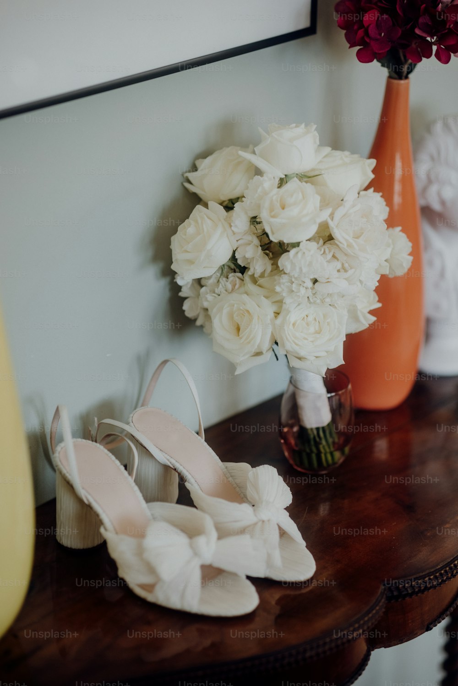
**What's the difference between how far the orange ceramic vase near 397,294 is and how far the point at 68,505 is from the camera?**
19.0 centimeters

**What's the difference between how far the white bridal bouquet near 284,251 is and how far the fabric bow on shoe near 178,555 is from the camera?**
12.5 centimeters

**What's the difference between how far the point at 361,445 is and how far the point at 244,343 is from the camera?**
13.8 centimeters

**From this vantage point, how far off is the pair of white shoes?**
79.2 centimeters

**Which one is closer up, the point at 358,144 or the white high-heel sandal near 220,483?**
The white high-heel sandal near 220,483

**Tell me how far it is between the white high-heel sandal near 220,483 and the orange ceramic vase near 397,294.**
29.6 centimeters

